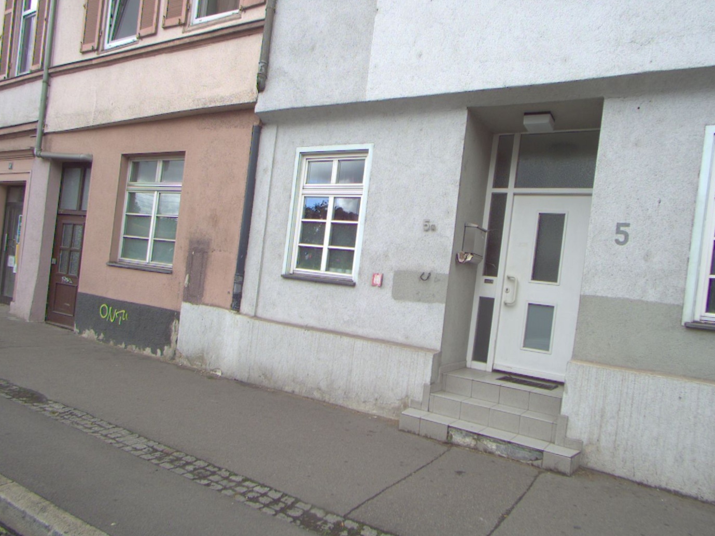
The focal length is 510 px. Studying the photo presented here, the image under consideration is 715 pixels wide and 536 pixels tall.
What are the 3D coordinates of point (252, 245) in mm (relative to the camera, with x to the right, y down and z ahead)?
(-1477, -298, 7206)

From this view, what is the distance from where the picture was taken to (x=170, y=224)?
8.32 m

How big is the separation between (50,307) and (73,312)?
713 mm

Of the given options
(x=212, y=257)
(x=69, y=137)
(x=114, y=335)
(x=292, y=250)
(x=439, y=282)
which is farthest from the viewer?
(x=69, y=137)

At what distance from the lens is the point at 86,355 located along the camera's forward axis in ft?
24.8

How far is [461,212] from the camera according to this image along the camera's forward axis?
5748mm

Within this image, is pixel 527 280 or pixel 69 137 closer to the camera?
pixel 527 280

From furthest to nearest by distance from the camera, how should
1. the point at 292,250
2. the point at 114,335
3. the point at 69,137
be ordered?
the point at 69,137 → the point at 114,335 → the point at 292,250

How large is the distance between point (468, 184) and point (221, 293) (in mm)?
3779

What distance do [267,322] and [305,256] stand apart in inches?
40.6

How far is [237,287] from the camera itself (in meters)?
7.13

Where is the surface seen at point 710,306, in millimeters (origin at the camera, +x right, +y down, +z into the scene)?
(3044, 322, 4394)

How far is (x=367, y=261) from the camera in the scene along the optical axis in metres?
6.23

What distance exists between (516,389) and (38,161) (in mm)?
9806

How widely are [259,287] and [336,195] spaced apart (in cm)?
164

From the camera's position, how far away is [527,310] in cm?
606

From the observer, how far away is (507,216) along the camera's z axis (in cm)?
626

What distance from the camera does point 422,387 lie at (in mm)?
5457

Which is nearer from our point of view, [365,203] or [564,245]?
[564,245]

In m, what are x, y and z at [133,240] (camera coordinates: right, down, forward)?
(-3.84, -0.44, 8.84)

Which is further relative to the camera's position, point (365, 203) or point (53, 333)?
point (53, 333)

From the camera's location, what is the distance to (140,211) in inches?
343

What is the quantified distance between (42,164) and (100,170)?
189cm
